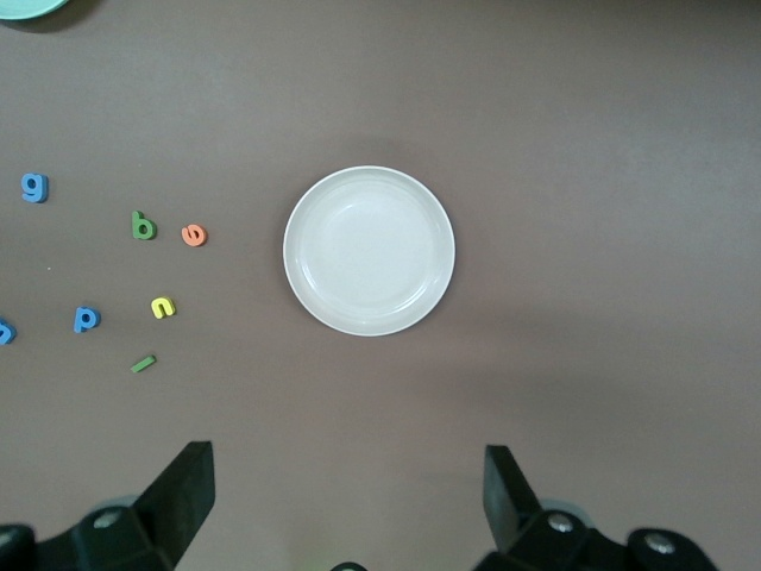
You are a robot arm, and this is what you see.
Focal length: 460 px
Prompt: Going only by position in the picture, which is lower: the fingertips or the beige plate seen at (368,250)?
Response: The fingertips.

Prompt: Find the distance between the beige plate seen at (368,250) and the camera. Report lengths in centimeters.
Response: 55.2 centimetres.

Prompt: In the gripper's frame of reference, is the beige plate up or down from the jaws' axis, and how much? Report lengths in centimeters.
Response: Up: 5.8 centimetres.

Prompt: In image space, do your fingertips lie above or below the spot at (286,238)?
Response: Below.

